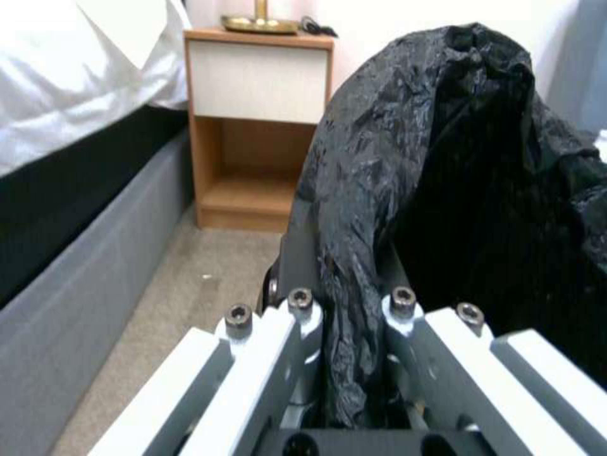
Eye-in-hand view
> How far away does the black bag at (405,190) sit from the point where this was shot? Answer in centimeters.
Estimated at 11.4 cm.
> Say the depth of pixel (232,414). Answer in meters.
The depth is 0.061 m.
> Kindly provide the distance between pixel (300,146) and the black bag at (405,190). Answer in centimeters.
About 111.3 cm apart.
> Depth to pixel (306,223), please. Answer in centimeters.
Its depth is about 12.0 cm.
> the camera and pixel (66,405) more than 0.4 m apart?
Yes
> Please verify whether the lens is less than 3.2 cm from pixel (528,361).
No
